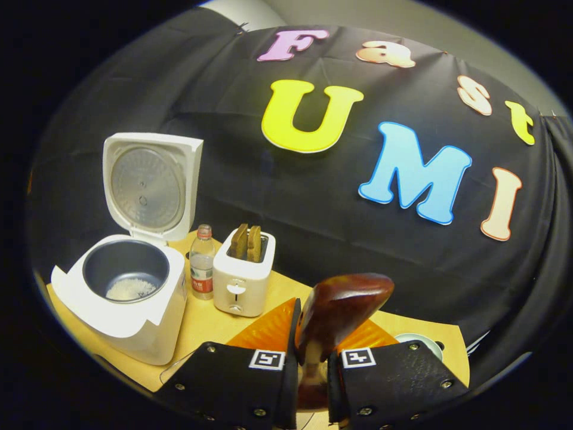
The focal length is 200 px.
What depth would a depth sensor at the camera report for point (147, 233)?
33.4 cm
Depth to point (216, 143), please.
66.0 cm
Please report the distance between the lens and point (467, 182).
40.7 cm
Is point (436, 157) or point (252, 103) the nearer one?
point (436, 157)
